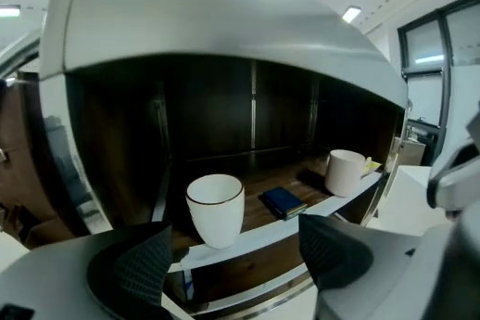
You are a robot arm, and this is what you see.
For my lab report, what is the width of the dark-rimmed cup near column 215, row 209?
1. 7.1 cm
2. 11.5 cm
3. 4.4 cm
1

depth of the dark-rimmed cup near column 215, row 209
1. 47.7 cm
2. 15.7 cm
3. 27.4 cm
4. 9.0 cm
2

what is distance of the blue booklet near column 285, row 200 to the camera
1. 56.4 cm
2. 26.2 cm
2

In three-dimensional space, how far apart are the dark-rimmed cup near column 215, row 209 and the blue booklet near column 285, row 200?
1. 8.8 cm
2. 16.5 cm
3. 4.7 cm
2

